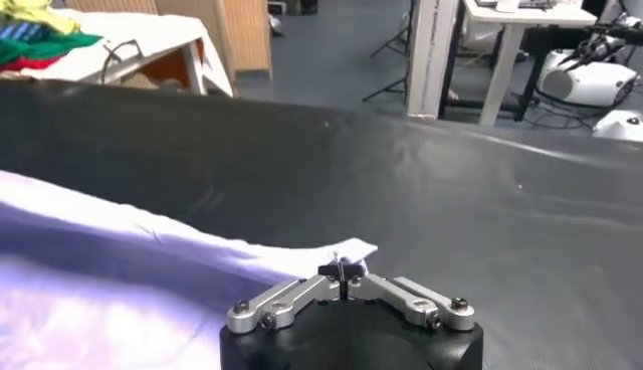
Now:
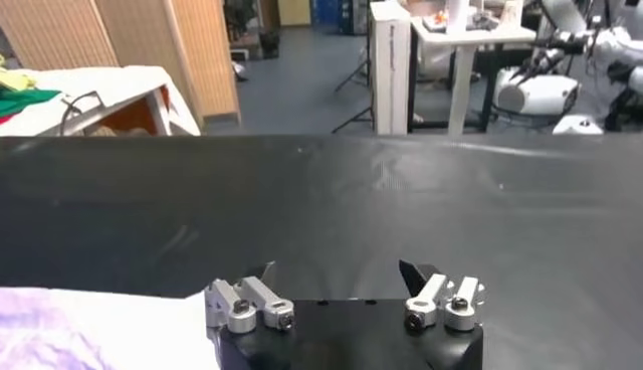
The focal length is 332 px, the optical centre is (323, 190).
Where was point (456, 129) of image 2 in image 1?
[491, 112]
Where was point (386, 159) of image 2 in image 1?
[409, 144]
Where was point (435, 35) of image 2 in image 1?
[484, 10]
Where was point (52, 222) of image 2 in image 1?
[94, 169]
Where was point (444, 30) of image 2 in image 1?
[495, 6]
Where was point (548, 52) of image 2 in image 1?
[608, 38]
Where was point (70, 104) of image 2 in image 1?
[111, 51]
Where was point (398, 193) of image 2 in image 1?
[417, 180]
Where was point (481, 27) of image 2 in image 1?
[536, 6]
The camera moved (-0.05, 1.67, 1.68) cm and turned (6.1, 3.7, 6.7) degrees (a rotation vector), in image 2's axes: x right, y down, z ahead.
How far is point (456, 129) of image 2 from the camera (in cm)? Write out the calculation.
In image 1: (491, 112)
Lens distortion: small
Without the rotation = (491, 112) rotated by (-6.1, -3.7, -6.7) degrees = (454, 133)
Shift in y = 133 − 129 = 4 px, too small to triangulate
Depth ≈ 142.7 cm
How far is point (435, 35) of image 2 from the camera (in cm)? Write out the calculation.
In image 1: (484, 10)
Lens distortion: small
Without the rotation = (484, 10) rotated by (-6.1, -3.7, -6.7) degrees = (433, 43)
Shift in y = 43 − 35 = 8 px, too small to triangulate
Depth ≈ 117.4 cm
